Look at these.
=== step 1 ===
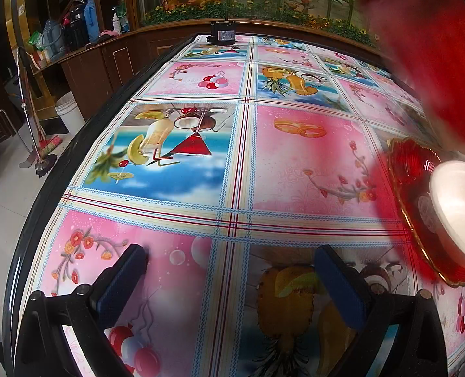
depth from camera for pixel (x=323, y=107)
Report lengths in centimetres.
approx. 20.9 cm
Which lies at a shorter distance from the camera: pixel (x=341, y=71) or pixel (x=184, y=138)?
pixel (x=184, y=138)
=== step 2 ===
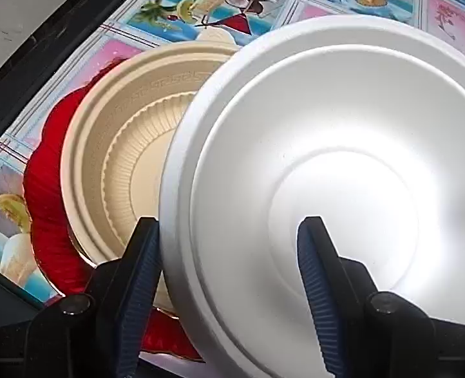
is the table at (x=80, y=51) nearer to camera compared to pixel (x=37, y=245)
no
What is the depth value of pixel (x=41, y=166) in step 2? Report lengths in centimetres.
approx. 21.2 cm
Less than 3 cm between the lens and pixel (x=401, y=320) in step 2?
no
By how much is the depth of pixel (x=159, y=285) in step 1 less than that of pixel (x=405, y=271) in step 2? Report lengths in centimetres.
6.9 cm
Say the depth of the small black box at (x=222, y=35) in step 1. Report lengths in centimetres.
approx. 34.7 cm
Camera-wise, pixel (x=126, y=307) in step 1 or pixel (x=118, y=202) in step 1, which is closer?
pixel (x=126, y=307) in step 1
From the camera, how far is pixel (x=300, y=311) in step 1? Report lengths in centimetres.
approx. 9.1 cm
